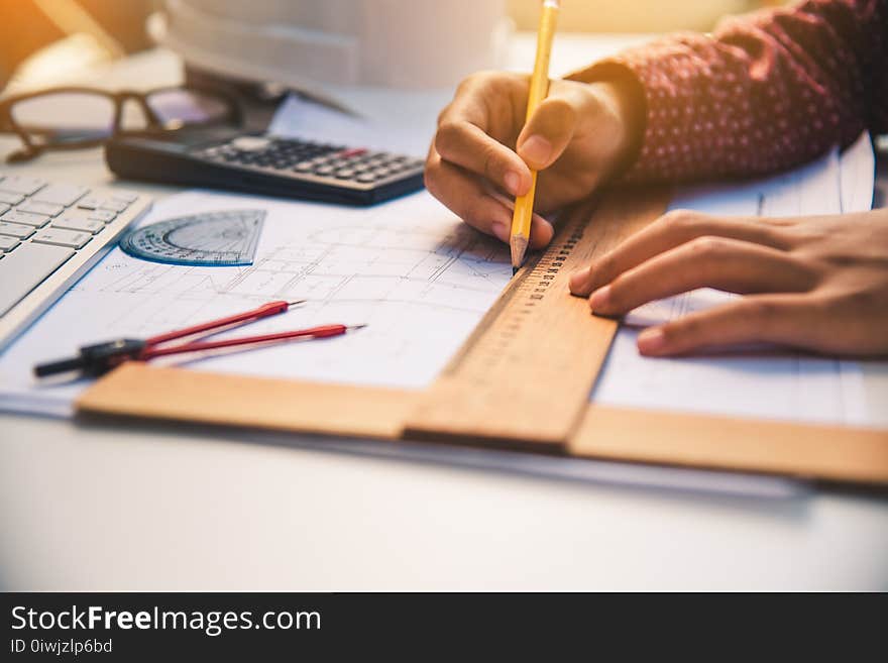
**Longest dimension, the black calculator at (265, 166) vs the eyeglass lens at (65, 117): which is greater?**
the black calculator

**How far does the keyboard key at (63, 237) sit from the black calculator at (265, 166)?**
approx. 112 millimetres

